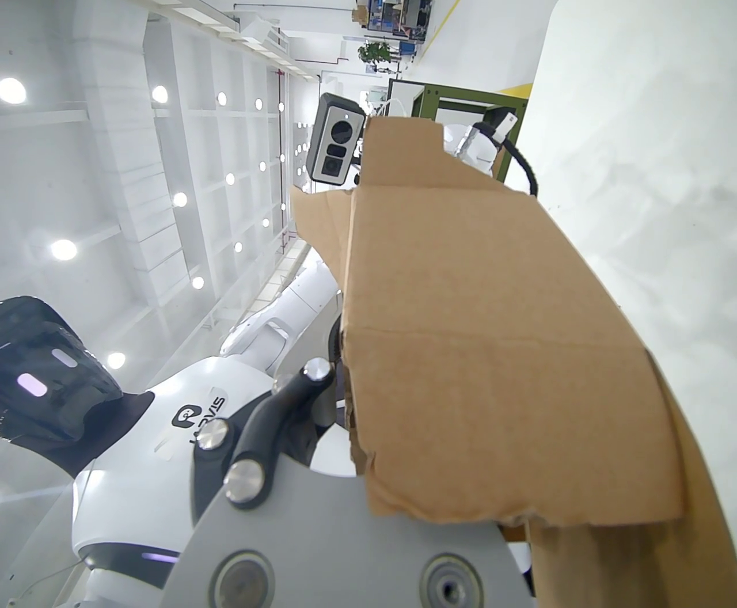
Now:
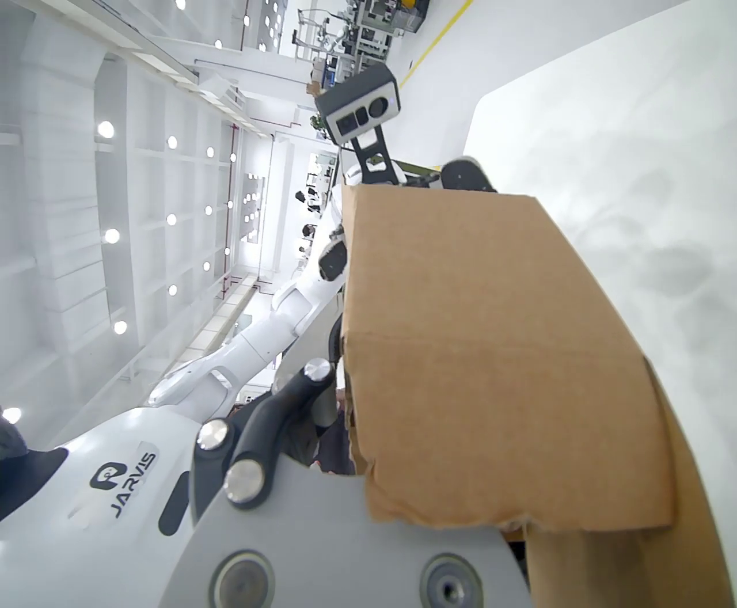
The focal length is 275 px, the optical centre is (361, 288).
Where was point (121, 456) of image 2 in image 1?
[196, 399]
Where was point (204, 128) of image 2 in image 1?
[250, 80]
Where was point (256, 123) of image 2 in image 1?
[301, 65]
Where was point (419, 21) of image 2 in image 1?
out of view
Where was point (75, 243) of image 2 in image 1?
[151, 208]
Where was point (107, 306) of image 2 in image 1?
[185, 264]
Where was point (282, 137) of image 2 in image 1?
[330, 77]
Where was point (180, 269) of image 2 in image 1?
[243, 227]
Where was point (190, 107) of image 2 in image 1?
[235, 58]
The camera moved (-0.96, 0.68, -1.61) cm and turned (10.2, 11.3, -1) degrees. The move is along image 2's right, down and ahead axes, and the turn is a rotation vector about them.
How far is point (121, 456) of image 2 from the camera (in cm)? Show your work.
In image 1: (196, 399)
Lens distortion: too large to triangulate
Depth by eye ≈ 28.7 cm
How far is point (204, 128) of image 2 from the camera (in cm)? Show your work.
In image 1: (250, 80)
Lens distortion: too large to triangulate
Depth by eye ≈ 634.9 cm
